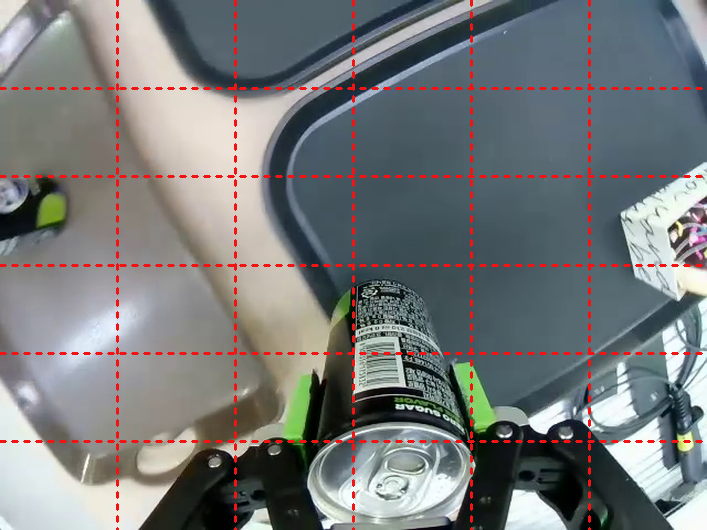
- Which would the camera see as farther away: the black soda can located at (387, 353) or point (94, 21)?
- point (94, 21)
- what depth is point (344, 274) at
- 10.0 inches
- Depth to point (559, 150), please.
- 8.9 inches
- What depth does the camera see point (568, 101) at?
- 8.6 inches
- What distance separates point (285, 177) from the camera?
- 9.4 inches
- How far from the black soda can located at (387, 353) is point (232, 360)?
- 6.6 inches
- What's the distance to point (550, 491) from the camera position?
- 3.8 inches
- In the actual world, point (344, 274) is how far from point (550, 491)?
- 7.2 inches
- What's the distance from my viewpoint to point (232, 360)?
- 10.8 inches
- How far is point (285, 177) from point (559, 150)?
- 6.9 inches
